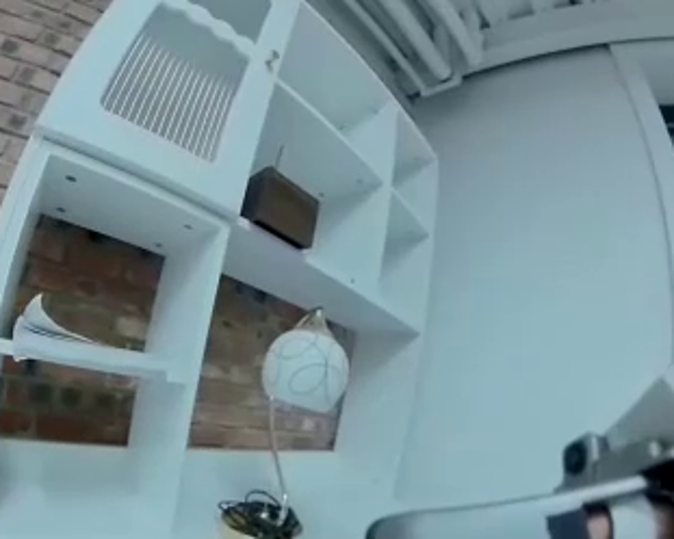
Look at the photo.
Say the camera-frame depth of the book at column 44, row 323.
25.4 cm
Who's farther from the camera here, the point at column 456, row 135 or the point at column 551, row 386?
the point at column 456, row 135
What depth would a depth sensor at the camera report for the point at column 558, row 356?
98.7 cm
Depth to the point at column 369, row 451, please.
92.1 cm
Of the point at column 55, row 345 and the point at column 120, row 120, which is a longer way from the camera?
the point at column 120, row 120
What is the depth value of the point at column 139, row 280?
65.5 cm
